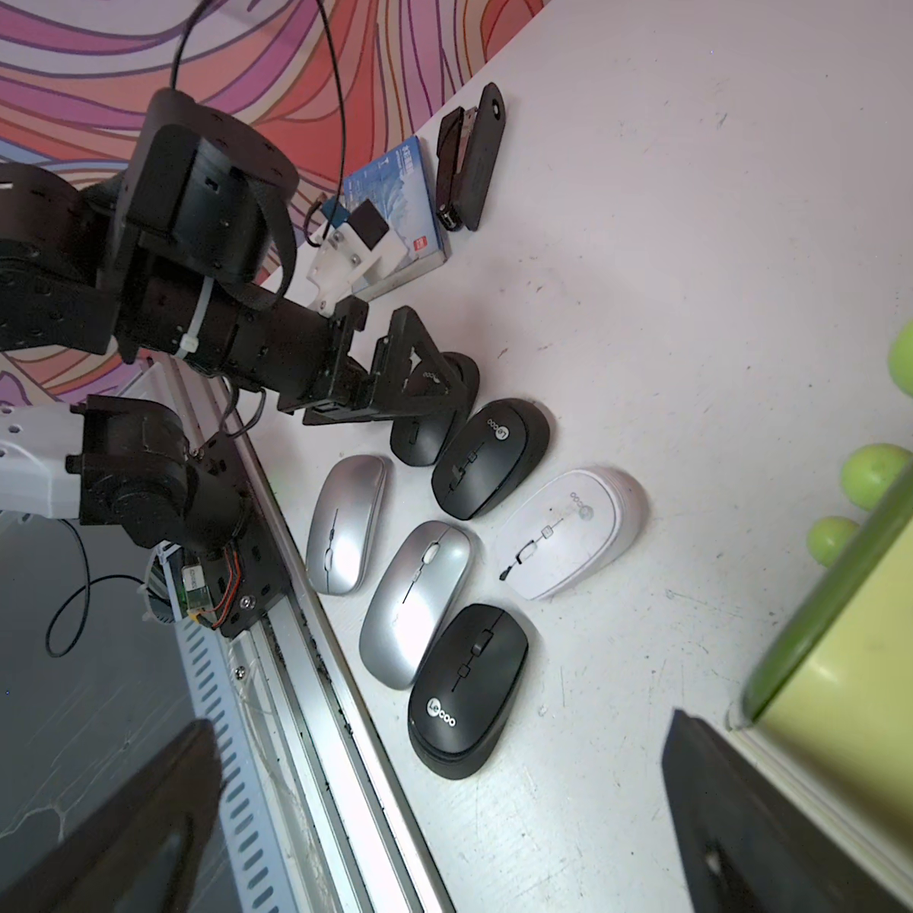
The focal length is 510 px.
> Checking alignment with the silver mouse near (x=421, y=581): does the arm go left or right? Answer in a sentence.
Horizontally, the silver mouse near (x=421, y=581) is offset from the gripper to the left.
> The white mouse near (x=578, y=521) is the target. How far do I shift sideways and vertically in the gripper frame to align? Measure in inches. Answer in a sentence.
To center the white mouse near (x=578, y=521) on the tool axis, the gripper moves 3.1in right and 3.6in down.
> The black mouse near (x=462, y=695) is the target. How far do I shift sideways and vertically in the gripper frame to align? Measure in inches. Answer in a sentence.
The in-plane displacement from the gripper axis to the black mouse near (x=462, y=695) amounts to 0.2in right and 6.8in down.
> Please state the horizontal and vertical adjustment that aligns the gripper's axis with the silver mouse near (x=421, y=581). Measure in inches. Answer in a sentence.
To line the gripper up with the silver mouse near (x=421, y=581) in its own frame, it should move 0.9in left and 5.8in down.
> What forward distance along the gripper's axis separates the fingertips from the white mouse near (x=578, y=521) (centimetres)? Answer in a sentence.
Projected onto the approach axis, the distance from the fingertips to the white mouse near (x=578, y=521) comes to 21.0cm.
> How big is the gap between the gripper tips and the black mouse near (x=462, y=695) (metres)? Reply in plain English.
Straight-line range from the fingertips to the black mouse near (x=462, y=695): 0.233m.
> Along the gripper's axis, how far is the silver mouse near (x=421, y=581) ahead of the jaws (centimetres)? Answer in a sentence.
Only counting the approach direction, the silver mouse near (x=421, y=581) is forward of the fingertip plane by 22.6cm.
